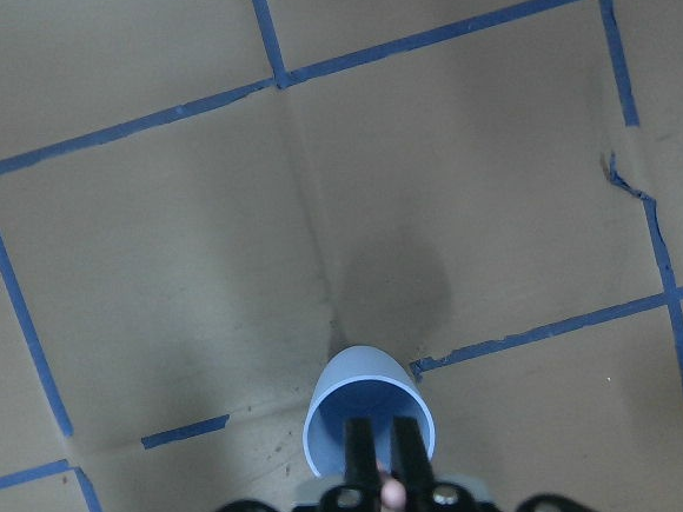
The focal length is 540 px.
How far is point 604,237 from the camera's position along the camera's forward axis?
411 millimetres

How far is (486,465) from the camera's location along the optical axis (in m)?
0.436

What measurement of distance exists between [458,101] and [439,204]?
0.076 meters

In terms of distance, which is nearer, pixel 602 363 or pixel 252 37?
pixel 252 37

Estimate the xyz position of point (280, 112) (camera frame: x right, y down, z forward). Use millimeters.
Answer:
(-45, -106, 401)

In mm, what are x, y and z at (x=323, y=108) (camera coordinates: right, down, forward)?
(-13, -109, 401)

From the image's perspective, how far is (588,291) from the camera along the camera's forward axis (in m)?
0.416

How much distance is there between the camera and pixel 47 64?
39.9 centimetres

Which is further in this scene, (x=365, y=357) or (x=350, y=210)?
(x=350, y=210)

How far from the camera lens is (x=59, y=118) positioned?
40.4 centimetres

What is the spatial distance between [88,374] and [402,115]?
0.315 m

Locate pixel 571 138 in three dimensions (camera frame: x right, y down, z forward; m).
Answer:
(0.171, -0.087, 0.401)

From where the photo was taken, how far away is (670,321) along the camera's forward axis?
0.419m

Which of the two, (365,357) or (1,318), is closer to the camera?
(365,357)

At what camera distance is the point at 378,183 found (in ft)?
1.337

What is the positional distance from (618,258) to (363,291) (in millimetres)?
196

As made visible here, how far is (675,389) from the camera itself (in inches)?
16.77

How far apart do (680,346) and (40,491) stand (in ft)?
1.719

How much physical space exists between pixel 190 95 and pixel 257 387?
0.229 metres

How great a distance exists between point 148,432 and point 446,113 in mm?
340

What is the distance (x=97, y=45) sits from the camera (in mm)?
397
